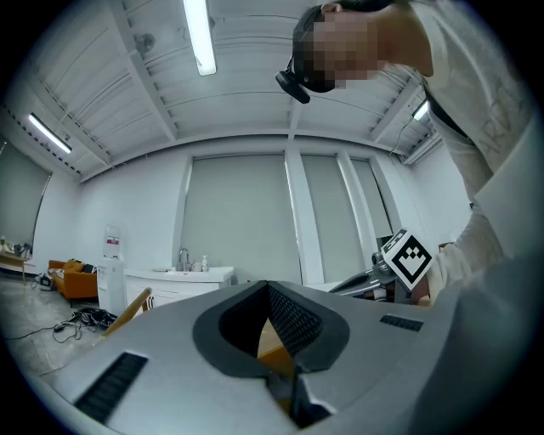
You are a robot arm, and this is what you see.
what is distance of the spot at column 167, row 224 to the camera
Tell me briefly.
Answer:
146 cm or so.
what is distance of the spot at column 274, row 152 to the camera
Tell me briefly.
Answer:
211 cm or so.
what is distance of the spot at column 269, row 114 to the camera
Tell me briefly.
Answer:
170 cm or so.
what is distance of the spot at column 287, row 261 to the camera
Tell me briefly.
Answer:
163 cm or so.
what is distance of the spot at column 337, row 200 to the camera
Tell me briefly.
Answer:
195 cm or so.
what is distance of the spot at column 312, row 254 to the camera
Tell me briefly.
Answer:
152 cm or so.
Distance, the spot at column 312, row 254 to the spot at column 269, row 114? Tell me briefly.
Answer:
Around 218 cm, point to point.
